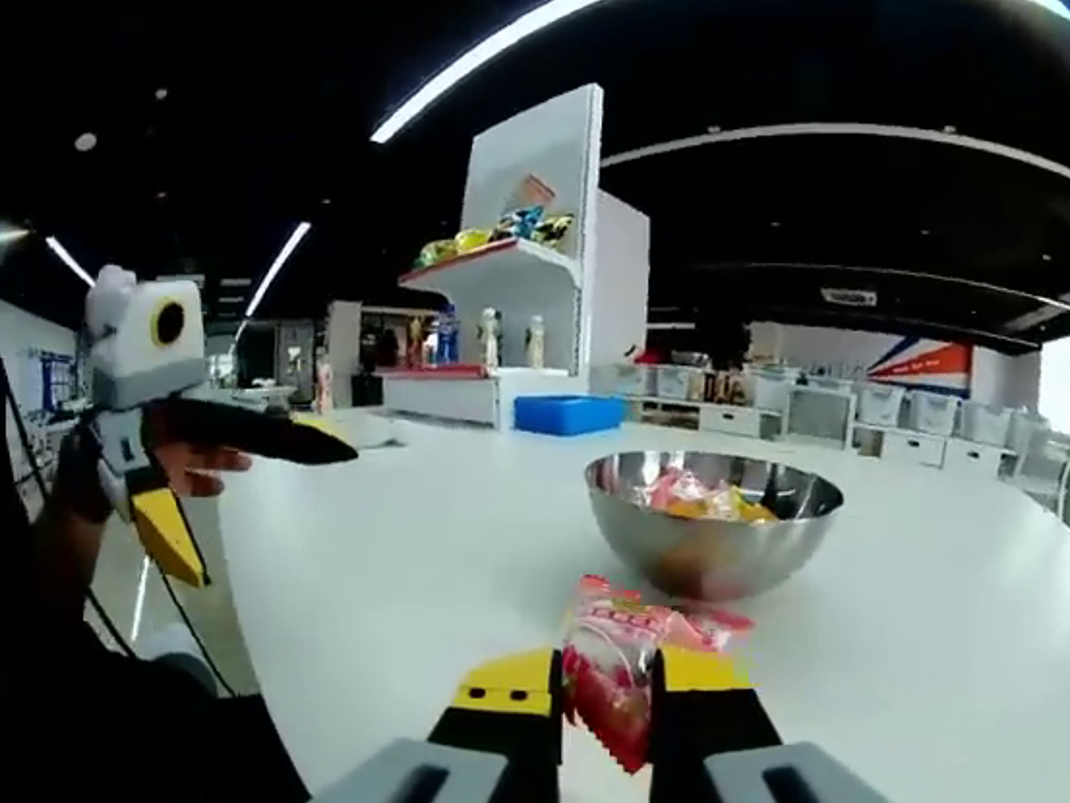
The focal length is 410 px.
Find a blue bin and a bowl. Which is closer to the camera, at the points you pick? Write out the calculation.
Blue bin: pixel (536, 413), depth: about 105.3 cm
Bowl: pixel (697, 558), depth: about 22.6 cm
Depths: 22.6 < 105.3
Closer to the camera: bowl
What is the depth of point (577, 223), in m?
1.234
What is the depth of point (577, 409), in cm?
103.3
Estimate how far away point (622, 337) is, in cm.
344.2
